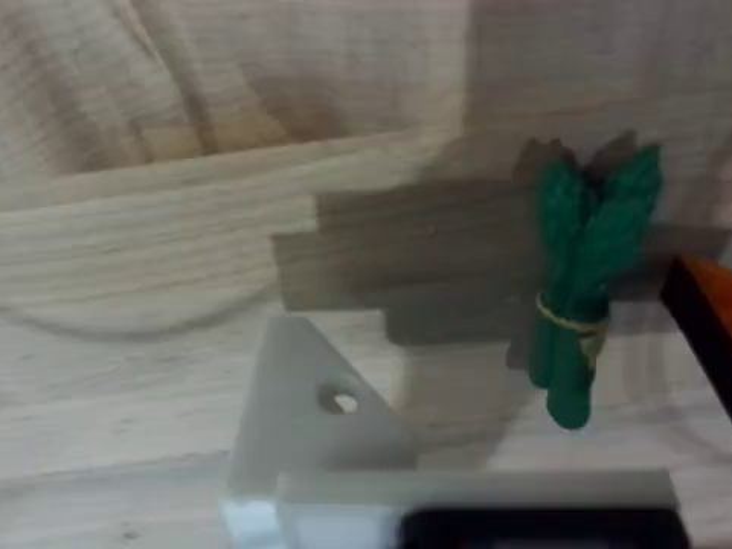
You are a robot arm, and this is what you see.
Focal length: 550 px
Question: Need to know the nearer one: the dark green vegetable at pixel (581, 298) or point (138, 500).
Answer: The dark green vegetable at pixel (581, 298).

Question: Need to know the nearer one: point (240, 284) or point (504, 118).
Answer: Point (504, 118).

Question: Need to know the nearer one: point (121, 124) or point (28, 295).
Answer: Point (121, 124).

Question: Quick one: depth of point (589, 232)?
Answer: 17.0 cm.

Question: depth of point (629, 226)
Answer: 16.7 cm.

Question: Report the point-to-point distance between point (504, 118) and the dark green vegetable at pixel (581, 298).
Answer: 6.5 cm.

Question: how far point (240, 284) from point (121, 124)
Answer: 5.7 cm.

